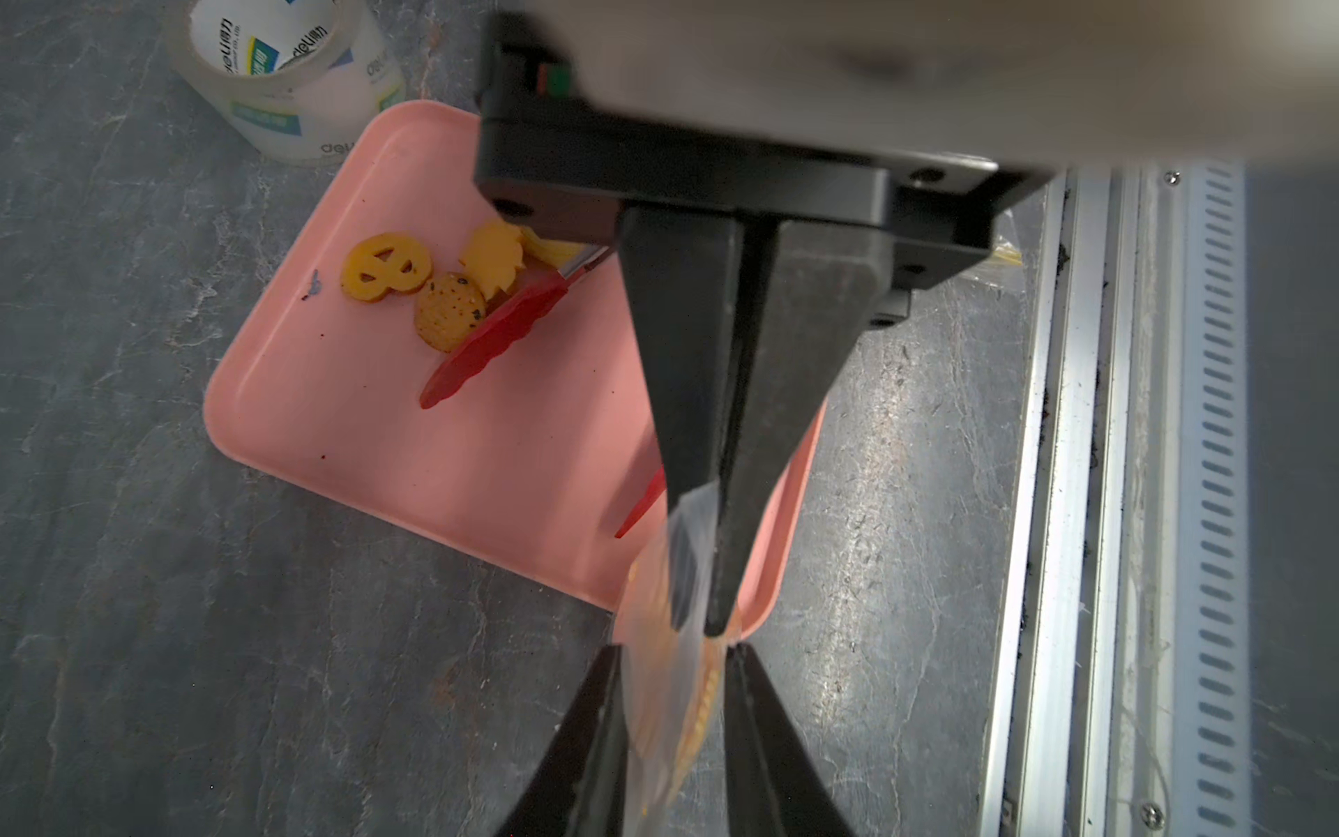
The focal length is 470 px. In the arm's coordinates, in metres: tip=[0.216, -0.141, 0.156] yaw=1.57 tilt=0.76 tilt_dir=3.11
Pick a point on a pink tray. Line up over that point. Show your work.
Pink tray: at (513, 472)
Where the gripper would land: (665, 600)
Gap right in the image: about -0.080 m
Gap up in the image: about 0.060 m
Image right, in the arm's axes = (cos(yaw), sin(yaw)) = (cos(1.57), sin(1.57)) = (0.001, 1.000)
Image up, in the arm's axes = (-sin(yaw), cos(yaw)) = (-1.000, 0.001)
Move = gap right * image right + gap up * image up = -0.080 * (0.001, 1.000) + 0.060 * (-1.000, 0.001) = (-0.060, -0.080) m
Target = tip + move = (0.216, -0.141) + (-0.060, -0.080) = (0.156, -0.221) m
Distance to move = sqrt((-0.060)^2 + (-0.080)^2) = 0.100 m
Lined up to begin with (within 0.02 m)? 0.100 >= 0.02, so no
